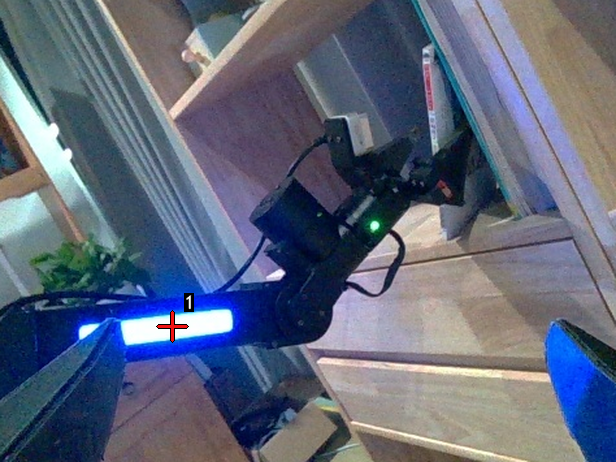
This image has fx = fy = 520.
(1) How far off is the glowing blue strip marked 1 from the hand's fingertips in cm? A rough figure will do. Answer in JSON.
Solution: {"value_cm": 32}
